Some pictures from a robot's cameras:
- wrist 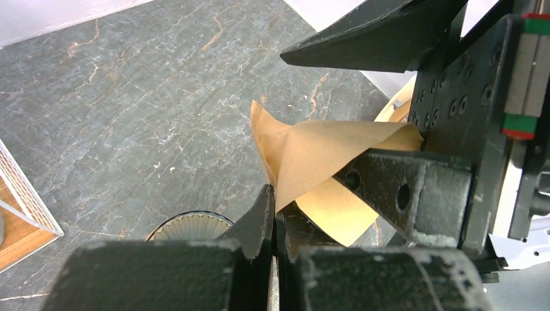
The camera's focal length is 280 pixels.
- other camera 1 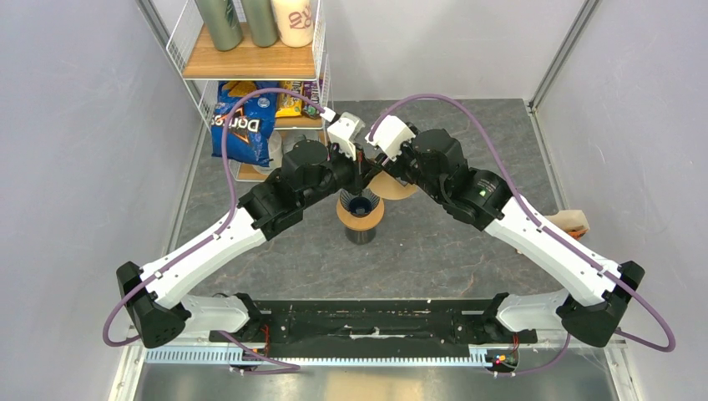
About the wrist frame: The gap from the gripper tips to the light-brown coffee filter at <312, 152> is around 1.3 in.
